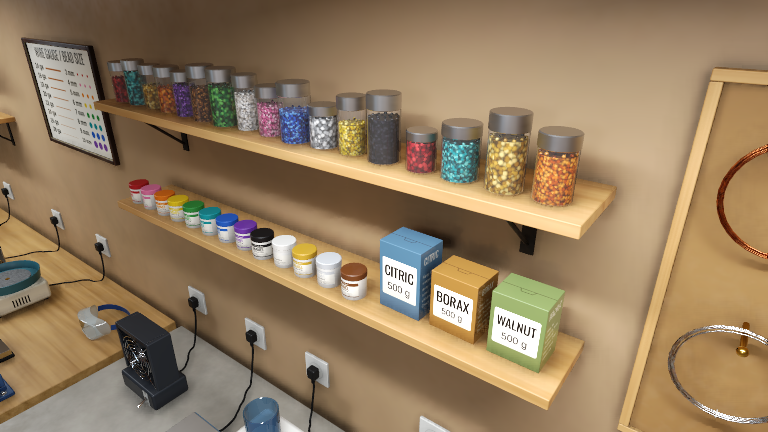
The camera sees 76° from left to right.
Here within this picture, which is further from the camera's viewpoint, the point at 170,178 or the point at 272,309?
the point at 170,178

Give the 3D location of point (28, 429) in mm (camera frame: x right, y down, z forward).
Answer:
(-981, 589, 1357)

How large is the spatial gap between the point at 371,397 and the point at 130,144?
3.638ft

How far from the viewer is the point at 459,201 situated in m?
0.690

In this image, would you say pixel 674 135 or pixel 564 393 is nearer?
pixel 674 135

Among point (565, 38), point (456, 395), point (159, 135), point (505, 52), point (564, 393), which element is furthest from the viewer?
point (159, 135)

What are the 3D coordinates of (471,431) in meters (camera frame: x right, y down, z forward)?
(0.191, 0.471, 1.075)

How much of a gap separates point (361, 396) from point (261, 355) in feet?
1.349

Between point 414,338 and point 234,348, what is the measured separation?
0.987 meters

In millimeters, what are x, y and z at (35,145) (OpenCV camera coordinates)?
(-1515, -306, 2137)

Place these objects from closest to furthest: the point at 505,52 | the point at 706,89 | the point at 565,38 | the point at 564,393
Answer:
the point at 706,89 < the point at 565,38 < the point at 505,52 < the point at 564,393

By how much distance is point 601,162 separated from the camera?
2.366ft

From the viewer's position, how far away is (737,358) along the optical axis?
26.92 inches

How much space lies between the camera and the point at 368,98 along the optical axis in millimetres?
769

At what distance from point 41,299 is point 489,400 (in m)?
1.790

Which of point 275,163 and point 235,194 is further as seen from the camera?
point 235,194

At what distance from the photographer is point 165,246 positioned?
1.690 m

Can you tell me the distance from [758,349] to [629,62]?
1.393 ft

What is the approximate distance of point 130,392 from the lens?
1483 mm

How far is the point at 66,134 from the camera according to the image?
187.0 centimetres

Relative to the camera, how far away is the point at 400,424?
1220 millimetres

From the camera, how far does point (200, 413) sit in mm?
1409

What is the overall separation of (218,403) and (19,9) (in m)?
1.574
